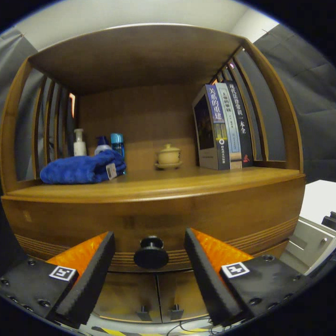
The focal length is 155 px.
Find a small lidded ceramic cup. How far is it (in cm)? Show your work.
Location: (167, 156)
Edge pixels: (157, 157), (180, 155)
Size in the image = √((180 - 157)² + (157 - 155)²) = 23 px
Physical size ≈ 7.4 cm
Depth = focal length × physical size / size in the image = 155 × 7.4 / 23 = 49.9 cm
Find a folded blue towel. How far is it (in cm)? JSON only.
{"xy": [81, 169], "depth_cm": 29.3}
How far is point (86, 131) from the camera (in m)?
0.57
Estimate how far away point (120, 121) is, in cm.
56.7
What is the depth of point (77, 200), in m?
0.20
